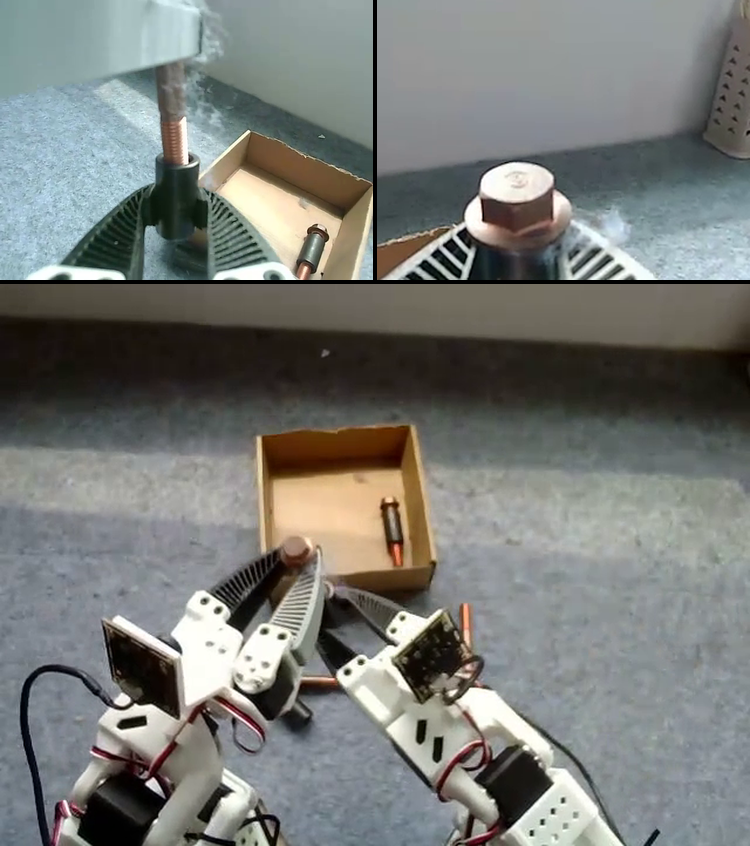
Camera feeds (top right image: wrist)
What's the range from the camera to the point at (707, 72), in inches? About 27.3 inches.
What's the range from the camera to the point at (490, 191), in inches? About 4.7 inches.
What's the range from the camera to the point at (384, 220), in inches? About 18.4 inches.
